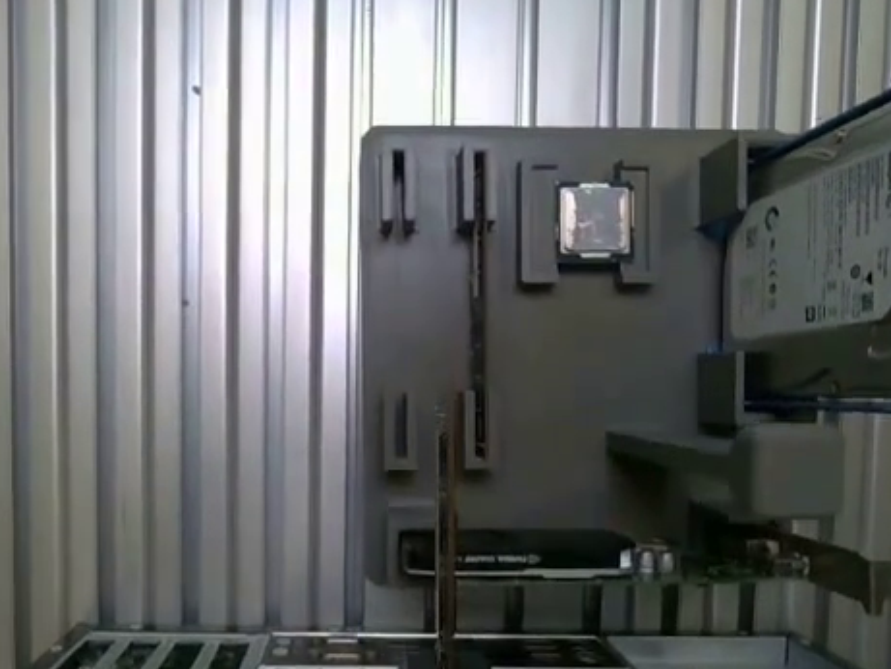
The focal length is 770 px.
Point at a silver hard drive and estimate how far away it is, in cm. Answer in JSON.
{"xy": [853, 236], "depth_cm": 26.4}
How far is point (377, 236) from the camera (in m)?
0.350
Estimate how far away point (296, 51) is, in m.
0.351
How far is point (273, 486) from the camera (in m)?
0.363
